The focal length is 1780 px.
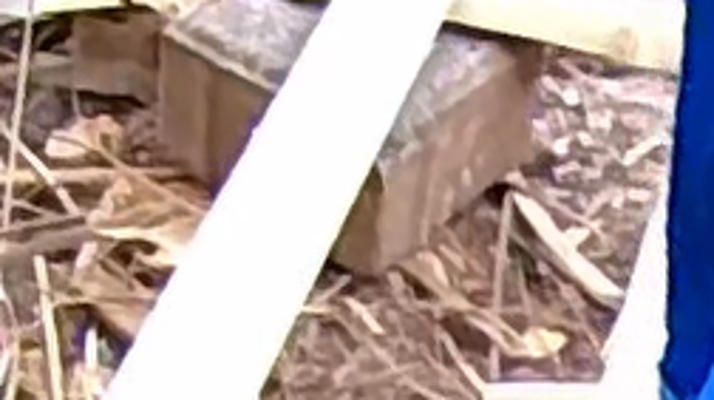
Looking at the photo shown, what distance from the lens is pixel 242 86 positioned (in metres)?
0.578

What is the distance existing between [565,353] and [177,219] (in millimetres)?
131

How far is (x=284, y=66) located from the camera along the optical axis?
0.576 meters

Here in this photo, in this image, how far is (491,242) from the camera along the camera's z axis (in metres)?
0.614

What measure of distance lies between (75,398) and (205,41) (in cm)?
12.4

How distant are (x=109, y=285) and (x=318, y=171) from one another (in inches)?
3.43

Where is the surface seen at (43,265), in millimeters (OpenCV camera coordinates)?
(-103, 22, 580)

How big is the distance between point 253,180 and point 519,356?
11.3 cm

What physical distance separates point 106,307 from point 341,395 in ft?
0.266

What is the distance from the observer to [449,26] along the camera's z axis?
588 mm

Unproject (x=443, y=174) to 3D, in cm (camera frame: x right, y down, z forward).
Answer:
(2.8, -0.9, 59.2)

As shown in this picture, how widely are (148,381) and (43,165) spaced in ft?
0.581

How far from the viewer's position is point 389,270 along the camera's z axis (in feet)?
1.931

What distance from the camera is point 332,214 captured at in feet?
1.730

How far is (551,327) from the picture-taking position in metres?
0.585

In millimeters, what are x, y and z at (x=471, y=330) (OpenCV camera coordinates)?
(36, 41, 575)

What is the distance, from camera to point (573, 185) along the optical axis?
25.07 inches

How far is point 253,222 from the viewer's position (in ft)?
1.673
